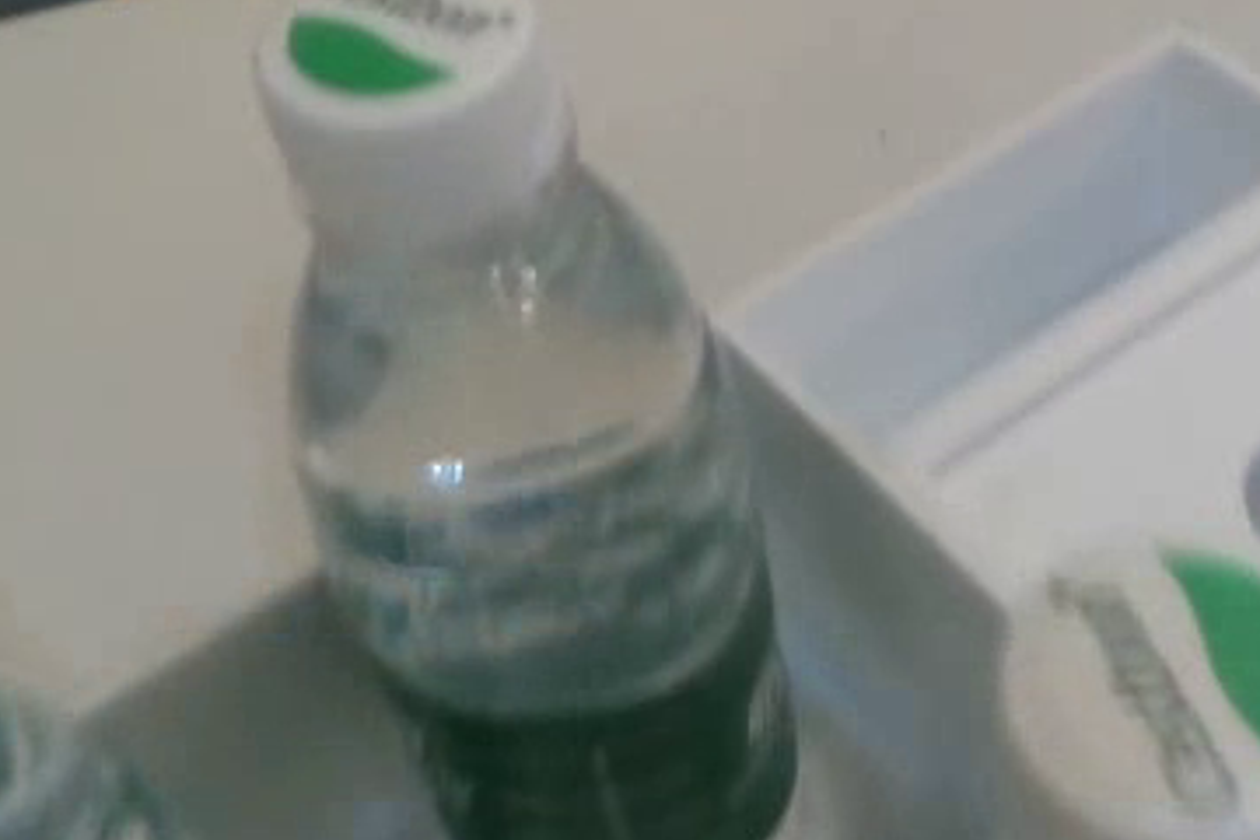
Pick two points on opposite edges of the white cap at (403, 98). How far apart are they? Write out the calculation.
Real span ≈ 3.1 cm
Endpoints: (277, 142), (545, 49)
Apparent span = √((545 - 277)² + (142 - 49)²) = 284 px
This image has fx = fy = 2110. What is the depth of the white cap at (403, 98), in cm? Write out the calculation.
Depth = focal length · real span / apparent span = 2110 · 3.1 / 284 = 23.0 cm
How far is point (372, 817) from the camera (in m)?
0.388
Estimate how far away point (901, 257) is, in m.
0.404
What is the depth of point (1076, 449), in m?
0.343
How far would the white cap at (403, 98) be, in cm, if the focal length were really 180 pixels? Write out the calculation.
Depth = focal length · real span / apparent span = 180 · 3.1 / 284 = 2.0 cm
